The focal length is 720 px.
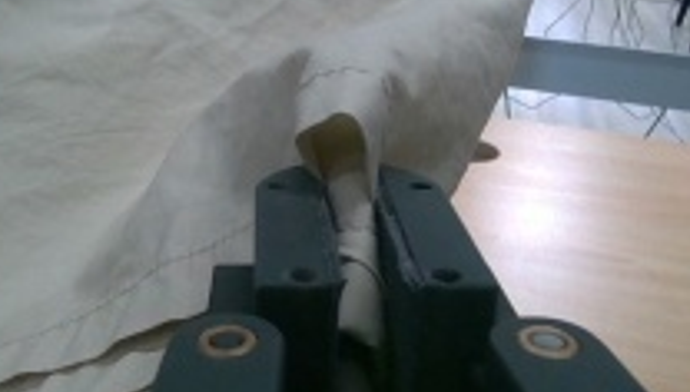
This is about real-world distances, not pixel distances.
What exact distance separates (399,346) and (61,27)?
0.552 feet

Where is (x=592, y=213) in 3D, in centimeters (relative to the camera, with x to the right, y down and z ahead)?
(15.1, 1.1, 46.1)

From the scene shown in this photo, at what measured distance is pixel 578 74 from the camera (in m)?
1.963

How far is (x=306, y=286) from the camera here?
0.075 meters

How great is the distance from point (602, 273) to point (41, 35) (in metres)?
0.307

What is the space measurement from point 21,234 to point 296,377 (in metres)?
0.127

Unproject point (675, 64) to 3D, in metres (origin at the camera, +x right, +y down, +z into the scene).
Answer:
(0.831, -0.334, 1.899)

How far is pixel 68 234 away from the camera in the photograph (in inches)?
6.96

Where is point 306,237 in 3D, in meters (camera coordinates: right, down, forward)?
(-0.005, 0.005, 0.085)

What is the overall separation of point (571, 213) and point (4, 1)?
1.163 ft

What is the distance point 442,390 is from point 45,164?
14.5 centimetres

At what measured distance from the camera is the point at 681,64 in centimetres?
189.8

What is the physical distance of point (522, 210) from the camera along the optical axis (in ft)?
1.495

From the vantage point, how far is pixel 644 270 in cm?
40.2

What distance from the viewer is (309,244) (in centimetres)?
8.4

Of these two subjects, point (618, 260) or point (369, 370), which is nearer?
point (369, 370)

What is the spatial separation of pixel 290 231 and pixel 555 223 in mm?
381

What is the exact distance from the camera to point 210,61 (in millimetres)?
206

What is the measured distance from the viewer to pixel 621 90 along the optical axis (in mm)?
1957
